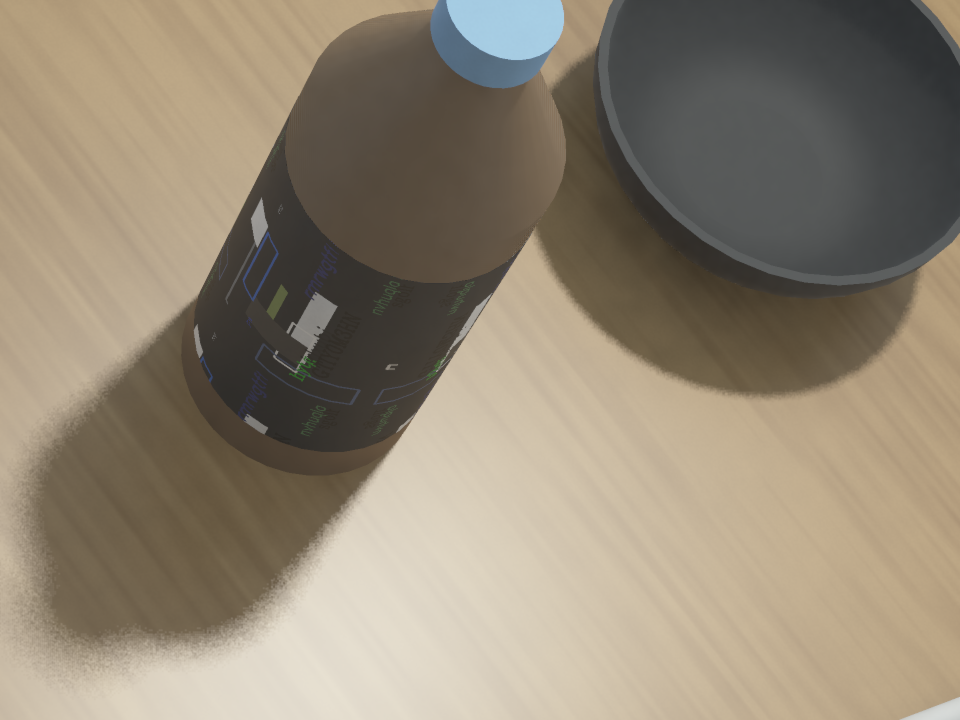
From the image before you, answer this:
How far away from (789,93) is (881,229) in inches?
2.17

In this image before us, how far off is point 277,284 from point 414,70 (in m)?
0.09

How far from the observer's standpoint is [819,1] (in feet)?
3.82

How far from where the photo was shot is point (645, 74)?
114.9 cm

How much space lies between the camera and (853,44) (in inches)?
45.96

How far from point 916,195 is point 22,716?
0.33m

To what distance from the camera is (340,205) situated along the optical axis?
3.125ft

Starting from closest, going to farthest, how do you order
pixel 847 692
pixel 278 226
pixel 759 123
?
pixel 278 226 < pixel 847 692 < pixel 759 123

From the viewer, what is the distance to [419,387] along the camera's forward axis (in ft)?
3.38

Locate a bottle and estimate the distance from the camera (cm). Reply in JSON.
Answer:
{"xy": [377, 232], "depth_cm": 95.2}

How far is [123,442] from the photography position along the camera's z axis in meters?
1.05

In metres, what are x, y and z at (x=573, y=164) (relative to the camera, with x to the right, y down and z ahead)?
(0.028, -0.058, 1.138)

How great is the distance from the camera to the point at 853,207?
115.6cm

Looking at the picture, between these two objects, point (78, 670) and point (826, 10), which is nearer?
point (78, 670)

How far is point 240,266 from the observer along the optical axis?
3.316 feet

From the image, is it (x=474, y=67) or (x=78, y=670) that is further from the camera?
(x=78, y=670)

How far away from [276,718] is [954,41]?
30.4 cm

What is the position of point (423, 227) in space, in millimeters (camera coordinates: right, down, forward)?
(-14, -33, 948)
